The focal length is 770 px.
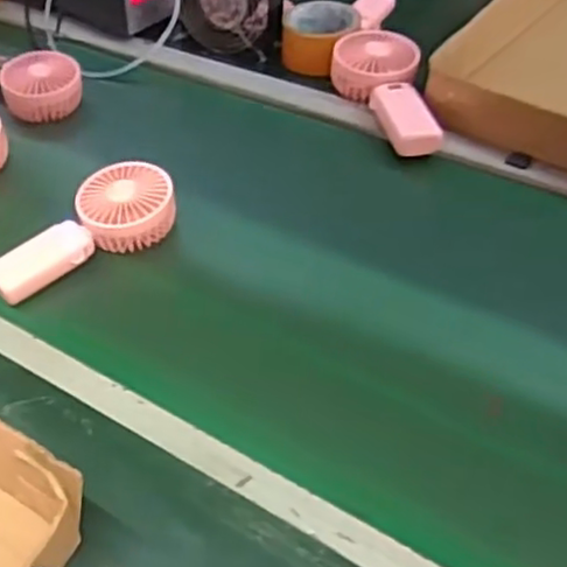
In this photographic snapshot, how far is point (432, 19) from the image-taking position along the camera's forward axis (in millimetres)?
1093

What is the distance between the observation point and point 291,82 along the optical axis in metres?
0.901

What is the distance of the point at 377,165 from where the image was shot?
0.785m

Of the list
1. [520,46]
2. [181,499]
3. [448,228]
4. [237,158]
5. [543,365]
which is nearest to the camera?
[181,499]

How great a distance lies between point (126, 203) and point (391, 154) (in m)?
0.270

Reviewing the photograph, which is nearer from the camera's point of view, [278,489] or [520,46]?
[278,489]

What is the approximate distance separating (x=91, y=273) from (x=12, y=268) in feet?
0.232

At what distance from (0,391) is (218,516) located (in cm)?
19.8

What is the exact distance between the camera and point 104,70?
34.93 inches

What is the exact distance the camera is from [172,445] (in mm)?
528

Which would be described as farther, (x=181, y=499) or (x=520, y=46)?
(x=520, y=46)

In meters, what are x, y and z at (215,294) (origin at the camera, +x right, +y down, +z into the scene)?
(-0.060, 0.010, 0.662)

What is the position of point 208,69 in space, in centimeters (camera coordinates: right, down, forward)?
(-9.0, -24.5, 90.7)

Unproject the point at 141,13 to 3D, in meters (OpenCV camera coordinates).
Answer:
(-0.173, -0.324, 0.939)

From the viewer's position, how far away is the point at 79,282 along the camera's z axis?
666 millimetres

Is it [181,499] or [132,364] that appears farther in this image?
[132,364]

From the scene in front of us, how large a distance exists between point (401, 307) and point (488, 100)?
0.803ft

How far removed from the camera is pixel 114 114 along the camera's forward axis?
0.853 m

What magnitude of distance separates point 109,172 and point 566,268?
1.335 ft

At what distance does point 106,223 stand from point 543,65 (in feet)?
1.691

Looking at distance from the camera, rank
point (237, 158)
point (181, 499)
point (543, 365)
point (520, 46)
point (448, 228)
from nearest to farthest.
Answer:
point (181, 499)
point (543, 365)
point (448, 228)
point (237, 158)
point (520, 46)

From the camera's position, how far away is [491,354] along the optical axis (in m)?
0.595

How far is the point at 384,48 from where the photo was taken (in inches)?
33.11
